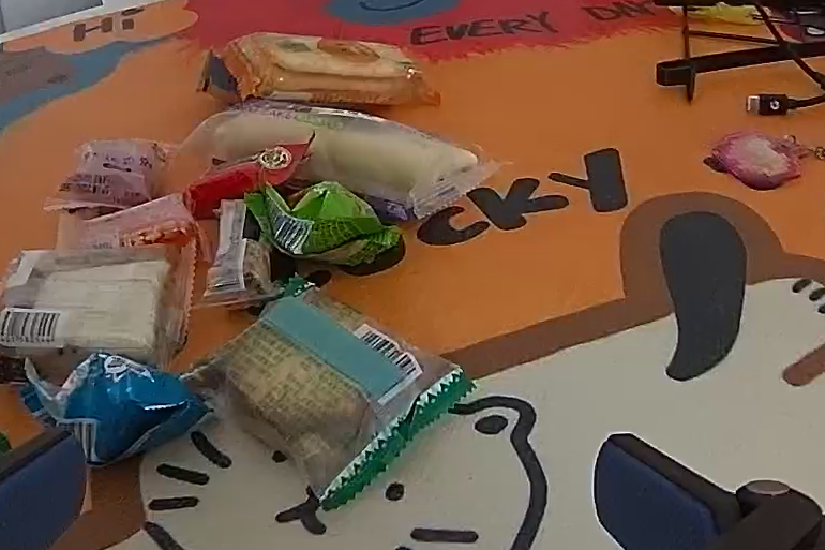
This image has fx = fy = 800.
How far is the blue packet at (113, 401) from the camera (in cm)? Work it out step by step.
Physical size ~ 3.4 cm
Edges: (103, 352), (125, 459)
Size in the image = sqrt((125 - 103)**2 + (459 - 352)**2) = 109 px
Depth = focal length * physical size / size in the image = 800 * 3.4 / 109 = 25.0 cm
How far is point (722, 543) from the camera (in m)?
0.074
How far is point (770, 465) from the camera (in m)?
0.213
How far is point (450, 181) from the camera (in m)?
0.318
